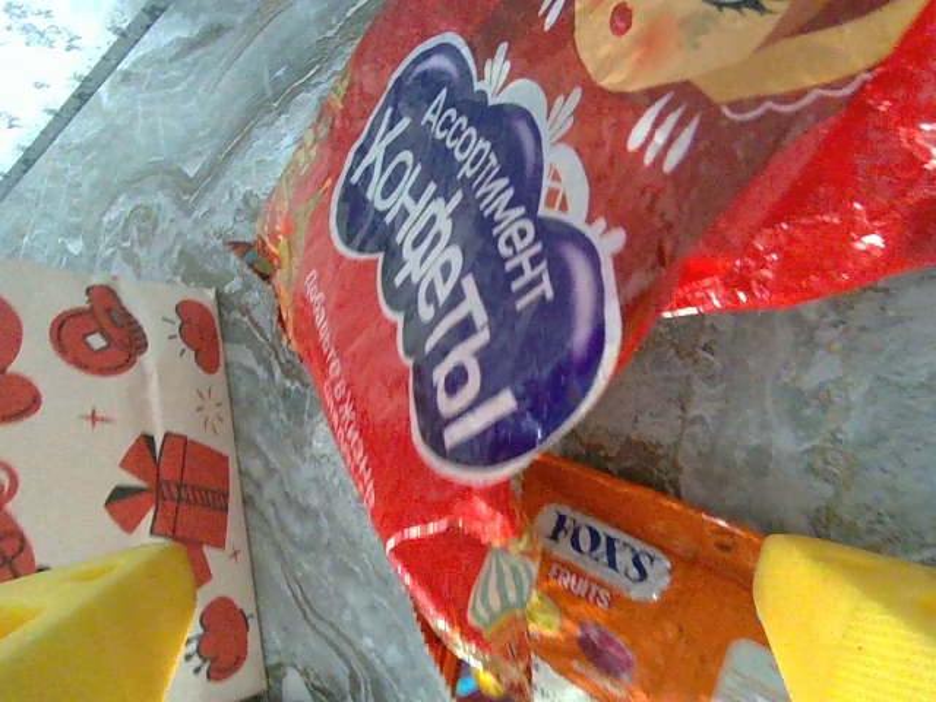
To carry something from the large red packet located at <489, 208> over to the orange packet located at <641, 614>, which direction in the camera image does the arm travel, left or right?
Right
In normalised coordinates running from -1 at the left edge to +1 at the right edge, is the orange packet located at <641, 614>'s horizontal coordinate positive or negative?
Positive
